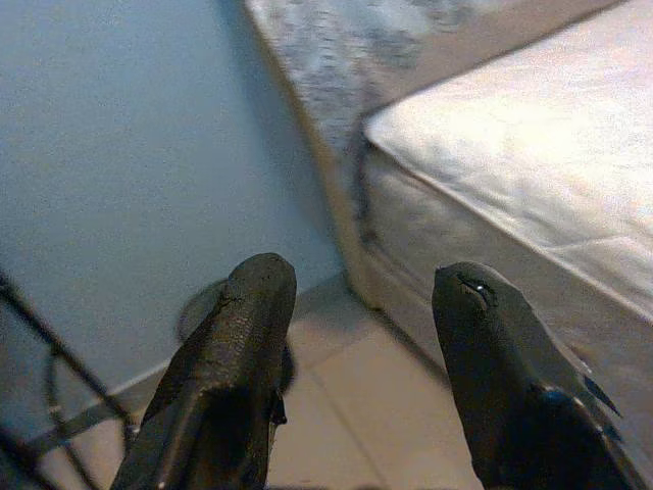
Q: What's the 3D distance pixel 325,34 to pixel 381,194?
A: Straight-line distance, pixel 325,34 to pixel 381,194: 30.4 cm.
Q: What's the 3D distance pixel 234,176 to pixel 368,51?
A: Straight-line distance, pixel 234,176 to pixel 368,51: 38.3 cm.
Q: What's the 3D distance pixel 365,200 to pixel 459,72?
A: Straight-line distance, pixel 365,200 to pixel 459,72: 31.2 cm.
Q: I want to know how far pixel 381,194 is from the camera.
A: In camera coordinates, pixel 381,194 has a depth of 82.0 cm.
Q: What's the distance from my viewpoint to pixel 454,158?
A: The distance between the lens and pixel 454,158 is 63.0 cm.
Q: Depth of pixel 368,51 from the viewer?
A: Measured from the camera, pixel 368,51 is 73.3 cm away.
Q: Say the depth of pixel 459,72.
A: From the viewpoint of this photo, pixel 459,72 is 81.6 cm away.
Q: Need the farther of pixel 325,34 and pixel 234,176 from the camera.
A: Given pixel 325,34 and pixel 234,176, the farther one from the lens is pixel 234,176.
